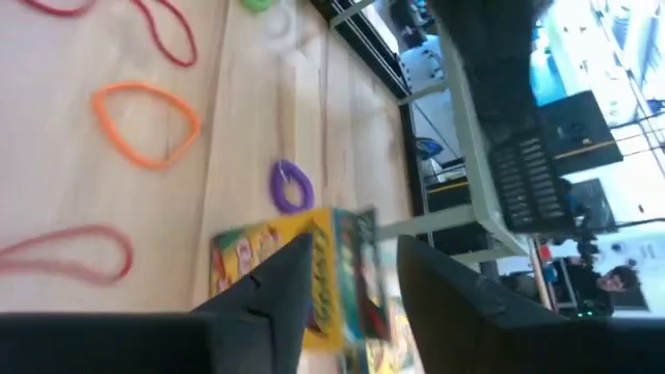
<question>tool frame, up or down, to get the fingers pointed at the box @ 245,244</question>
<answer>down</answer>
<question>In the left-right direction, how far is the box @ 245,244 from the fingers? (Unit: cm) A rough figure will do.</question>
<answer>left by 6 cm</answer>
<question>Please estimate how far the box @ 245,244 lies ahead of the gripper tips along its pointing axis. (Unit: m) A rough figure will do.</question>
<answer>0.09 m</answer>
